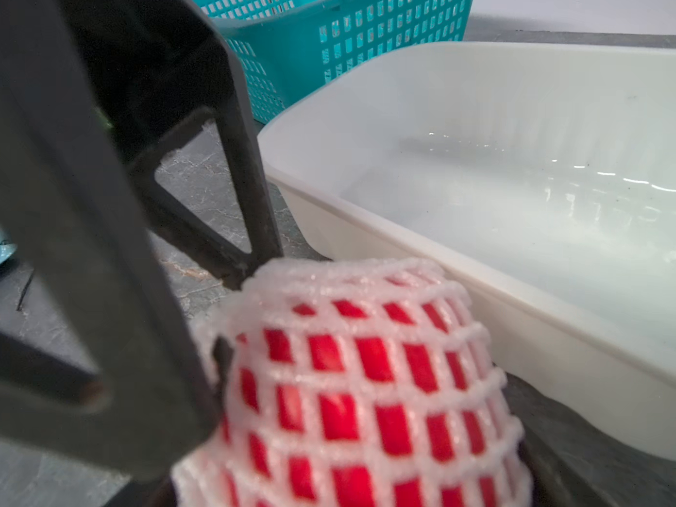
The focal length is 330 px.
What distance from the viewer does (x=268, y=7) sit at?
1.522 feet

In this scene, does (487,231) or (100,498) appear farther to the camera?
(487,231)

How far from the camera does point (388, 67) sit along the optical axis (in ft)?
0.760

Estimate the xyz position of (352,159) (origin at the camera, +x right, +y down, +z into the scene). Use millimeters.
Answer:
(11, -64, 236)

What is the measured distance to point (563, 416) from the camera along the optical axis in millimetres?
117

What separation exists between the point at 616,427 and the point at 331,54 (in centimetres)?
24.2

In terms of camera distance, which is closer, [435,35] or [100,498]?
[100,498]

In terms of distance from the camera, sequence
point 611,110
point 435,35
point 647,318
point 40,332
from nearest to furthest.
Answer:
point 647,318 → point 611,110 → point 40,332 → point 435,35

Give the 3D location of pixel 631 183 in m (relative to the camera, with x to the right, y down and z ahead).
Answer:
(0.156, -0.034, 0.164)

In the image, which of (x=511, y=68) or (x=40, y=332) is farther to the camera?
(x=40, y=332)

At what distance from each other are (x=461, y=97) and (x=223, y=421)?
23.8 centimetres

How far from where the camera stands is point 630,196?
0.166 m

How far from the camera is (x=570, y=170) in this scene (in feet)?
0.602

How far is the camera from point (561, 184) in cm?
18.7

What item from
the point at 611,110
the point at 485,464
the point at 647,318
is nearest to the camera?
the point at 485,464

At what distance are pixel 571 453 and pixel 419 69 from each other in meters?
0.227

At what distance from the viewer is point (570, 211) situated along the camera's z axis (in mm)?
174

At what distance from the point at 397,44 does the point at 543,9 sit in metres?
0.252

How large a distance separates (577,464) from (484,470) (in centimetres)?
7.8

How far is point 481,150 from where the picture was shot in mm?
224

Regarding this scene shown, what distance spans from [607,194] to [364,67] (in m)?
0.166

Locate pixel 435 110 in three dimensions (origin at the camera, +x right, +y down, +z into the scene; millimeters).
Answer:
(76, -102, 245)

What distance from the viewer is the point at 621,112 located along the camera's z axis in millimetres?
156
